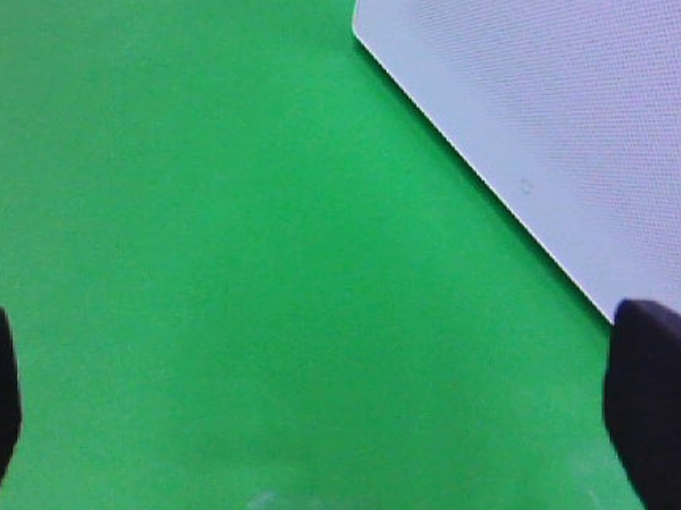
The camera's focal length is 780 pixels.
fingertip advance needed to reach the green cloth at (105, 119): 363 millimetres.
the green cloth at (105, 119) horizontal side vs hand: Left.
